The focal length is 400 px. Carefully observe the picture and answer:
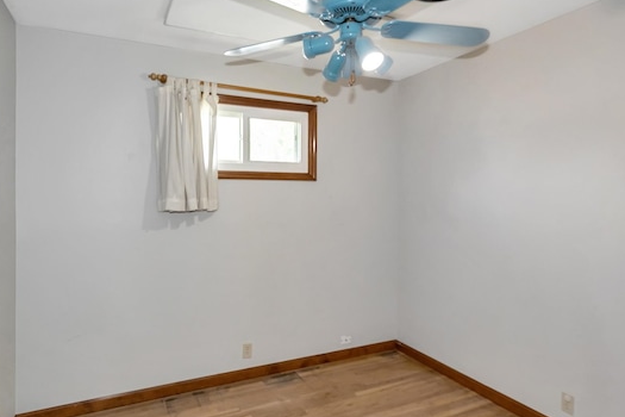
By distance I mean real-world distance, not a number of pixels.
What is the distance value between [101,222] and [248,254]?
102cm

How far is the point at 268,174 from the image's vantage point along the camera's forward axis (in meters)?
3.06

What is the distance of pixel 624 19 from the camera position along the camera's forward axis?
2.06 metres

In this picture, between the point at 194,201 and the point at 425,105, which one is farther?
the point at 425,105

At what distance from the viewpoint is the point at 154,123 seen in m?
2.68

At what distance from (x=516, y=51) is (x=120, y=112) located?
2.61 metres

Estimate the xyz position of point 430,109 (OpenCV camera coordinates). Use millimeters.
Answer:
(976, -825, 3309)

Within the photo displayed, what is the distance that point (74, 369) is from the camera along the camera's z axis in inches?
98.7

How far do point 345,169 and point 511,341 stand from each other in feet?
5.80

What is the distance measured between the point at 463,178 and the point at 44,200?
2.86m

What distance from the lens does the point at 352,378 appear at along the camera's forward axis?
10.2 feet

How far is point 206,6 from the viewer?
2141 millimetres

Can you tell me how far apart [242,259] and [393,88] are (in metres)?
2.05

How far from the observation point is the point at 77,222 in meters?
2.49

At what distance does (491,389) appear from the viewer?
2.79 m

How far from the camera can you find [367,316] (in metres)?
3.55

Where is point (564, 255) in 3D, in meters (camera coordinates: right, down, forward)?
(1.48, 0.27, 2.35)

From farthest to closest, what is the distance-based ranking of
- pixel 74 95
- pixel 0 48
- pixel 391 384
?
1. pixel 391 384
2. pixel 74 95
3. pixel 0 48

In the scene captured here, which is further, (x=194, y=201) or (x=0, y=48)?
(x=194, y=201)

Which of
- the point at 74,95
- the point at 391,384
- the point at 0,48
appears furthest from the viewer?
the point at 391,384

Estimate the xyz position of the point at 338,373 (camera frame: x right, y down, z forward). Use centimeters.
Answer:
(21, 132, 318)

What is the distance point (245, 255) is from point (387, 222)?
4.48 ft

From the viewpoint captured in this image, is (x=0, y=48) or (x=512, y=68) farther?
(x=512, y=68)
